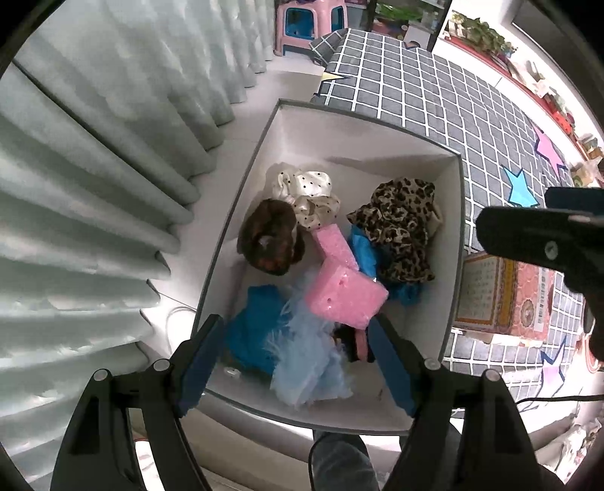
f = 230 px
As the crow flies, the white box located at column 451, row 242 to the pink sponge located at column 345, row 297 is 11.8 centimetres.
From the lens, the pink sponge located at column 345, row 297 is about 17.7 centimetres away.
Of the white box located at column 451, row 242 and point column 159, row 164, the shallower in depth is the white box located at column 451, row 242.
As the crow flies, point column 344, row 293 to point column 316, row 181 is 12.0 centimetres.
Between point column 210, row 235 and point column 366, row 141, the lens is nearest to point column 366, row 141.
Ranking point column 344, row 293 and point column 316, row 181 by depth, the farther comes out as point column 316, row 181.
The distance from the camera to point column 133, row 102 comes out to 39.2 centimetres.
The distance from the camera to point column 234, row 120 comes out to 95.3 centimetres.
